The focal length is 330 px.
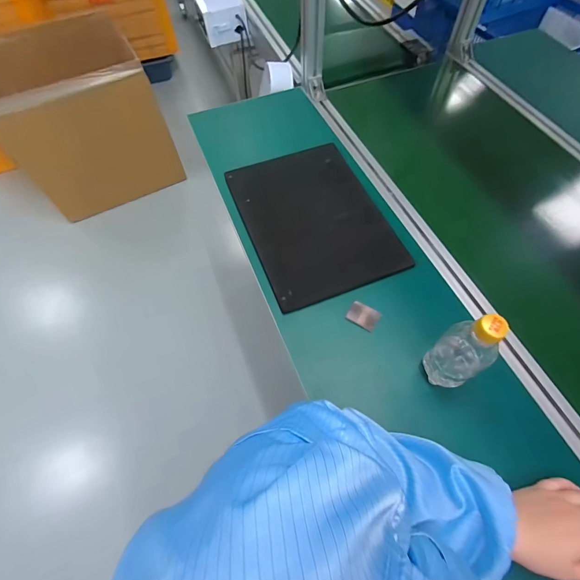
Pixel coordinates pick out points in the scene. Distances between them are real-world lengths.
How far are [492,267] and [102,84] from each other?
1625 millimetres

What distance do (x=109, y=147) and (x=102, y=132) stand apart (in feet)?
0.219

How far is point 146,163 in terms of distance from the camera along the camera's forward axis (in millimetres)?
1687

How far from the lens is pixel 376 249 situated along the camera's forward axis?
1.899 feet

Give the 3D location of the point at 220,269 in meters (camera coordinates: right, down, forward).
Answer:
(-0.302, -0.088, 1.483)

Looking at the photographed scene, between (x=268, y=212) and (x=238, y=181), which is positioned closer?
(x=268, y=212)

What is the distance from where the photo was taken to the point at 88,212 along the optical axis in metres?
1.717

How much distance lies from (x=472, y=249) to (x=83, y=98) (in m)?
1.628

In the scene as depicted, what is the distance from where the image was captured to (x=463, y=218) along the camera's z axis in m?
0.739

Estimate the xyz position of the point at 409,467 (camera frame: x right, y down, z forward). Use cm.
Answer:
(13.5, 19.9, 35.9)

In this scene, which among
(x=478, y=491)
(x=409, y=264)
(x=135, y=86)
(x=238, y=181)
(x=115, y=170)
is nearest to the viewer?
(x=478, y=491)

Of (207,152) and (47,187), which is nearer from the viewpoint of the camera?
(207,152)

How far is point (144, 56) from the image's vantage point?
231.0cm

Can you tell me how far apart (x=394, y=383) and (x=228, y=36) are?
4.137ft

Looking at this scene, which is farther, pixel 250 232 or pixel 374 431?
pixel 250 232

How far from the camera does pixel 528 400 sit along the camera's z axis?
0.460 meters

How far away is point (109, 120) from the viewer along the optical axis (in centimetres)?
153.2

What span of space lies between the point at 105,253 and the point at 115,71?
0.818 metres

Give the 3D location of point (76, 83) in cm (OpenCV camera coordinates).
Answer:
(-86.2, -83.6, 141.4)

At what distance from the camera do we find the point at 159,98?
2305mm

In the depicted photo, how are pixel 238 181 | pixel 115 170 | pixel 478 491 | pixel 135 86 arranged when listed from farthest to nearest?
pixel 115 170, pixel 135 86, pixel 238 181, pixel 478 491

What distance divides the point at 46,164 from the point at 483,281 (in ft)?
5.969

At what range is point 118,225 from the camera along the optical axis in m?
1.745
